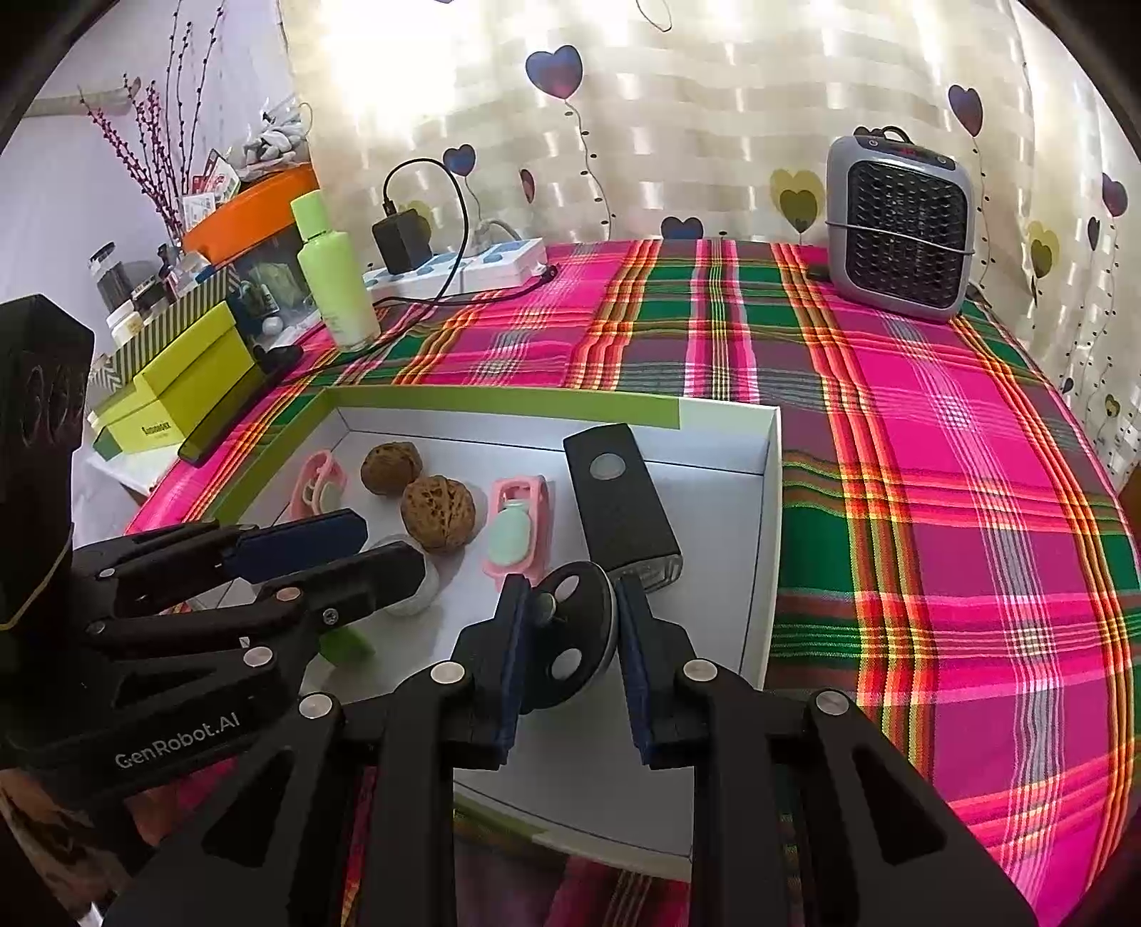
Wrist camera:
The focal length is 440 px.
Is the pink clip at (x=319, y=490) less or more of a hazard to an arm working on the left side of the view than to one on the right? more
Rebuilding this photo as paper cutout layers, should the pink clip be placed behind the black disc? yes
For the pink clip to come late in a sideways sweep across the picture, which side should the sweep start on, right or left? right
